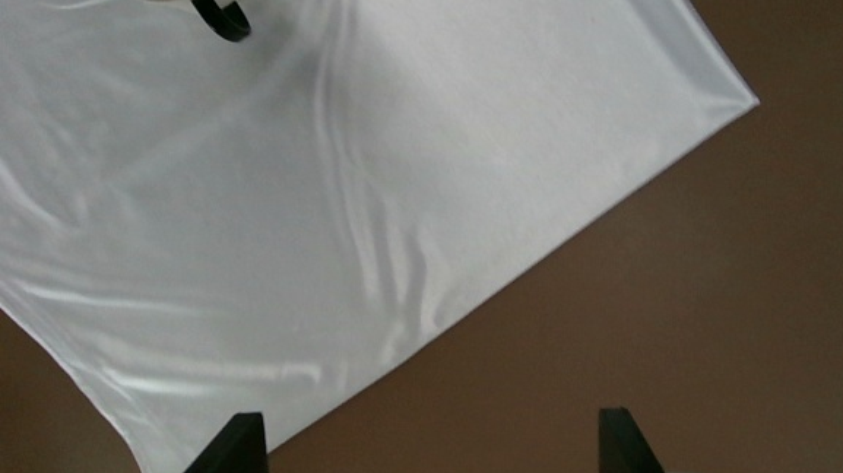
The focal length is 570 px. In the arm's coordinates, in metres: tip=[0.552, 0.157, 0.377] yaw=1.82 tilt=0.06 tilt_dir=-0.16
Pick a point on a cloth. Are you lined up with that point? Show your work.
Cloth: at (365, 123)
Going straight down, the gripper lands at: (464, 209)
Offset right in the picture ~ -0.089 m
Offset up in the picture ~ 0.081 m
Picture right, in the arm's axes = (cos(yaw), sin(yaw)) = (cos(1.82), sin(1.82)) = (-0.247, 0.969)
Picture up, in the arm's axes = (-sin(yaw), cos(yaw)) = (-0.969, -0.247)
Move = offset right * picture right + offset up * picture up = -0.089 * (-0.247, 0.969) + 0.081 * (-0.969, -0.247) = (-0.057, -0.106) m
Target = tip + move = (0.552, 0.157) + (-0.057, -0.106) = (0.495, 0.051) m
Length of the move = sqrt((-0.057)**2 + (-0.106)**2) = 0.120 m
Lined up (within 0.02 m)? 0.120 >= 0.02, so no
